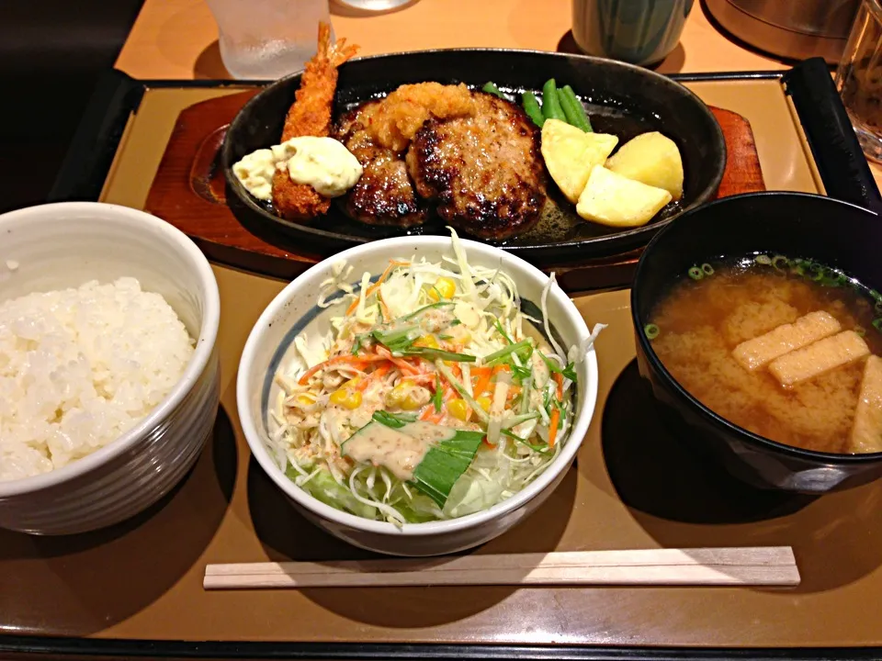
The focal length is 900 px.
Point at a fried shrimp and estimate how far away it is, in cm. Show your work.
Position in the image: (310, 124)
Endpoints: (289, 219), (330, 27)
Apparent span = sqrt((330 - 289)^2 + (219 - 27)^2) = 196 px
True span ≈ 9.9 cm
Depth = focal length * true span / apparent span = 900 * 9.9 / 196 = 45.5 cm
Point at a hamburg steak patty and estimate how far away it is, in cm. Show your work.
Position in the image: (480, 169)
Endpoints: (436, 119), (532, 224)
Apparent span = sqrt((532 - 436)^2 + (224 - 119)^2) = 142 px
True span ≈ 6.7 cm
Depth = focal length * true span / apparent span = 900 * 6.7 / 142 = 42.5 cm
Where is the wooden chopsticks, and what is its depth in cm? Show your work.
Position in the image: (528, 569)
Endpoints: (207, 574), (795, 565)
Apparent span = sqrt((795 - 207)^2 + (574 - 565)^2) = 588 px
True span ≈ 20.6 cm
Depth = focal length * true span / apparent span = 900 * 20.6 / 588 = 31.5 cm
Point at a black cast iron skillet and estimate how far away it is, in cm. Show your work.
Position in the image: (515, 74)
Endpoints: (225, 144), (721, 137)
Apparent span = sqrt((721 - 225)^2 + (144 - 137)^2) = 496 px
True span ≈ 25.2 cm
Depth = focal length * true span / apparent span = 900 * 25.2 / 496 = 45.7 cm
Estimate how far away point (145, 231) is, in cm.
33.9
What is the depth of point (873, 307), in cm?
34.3
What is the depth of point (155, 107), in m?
0.487
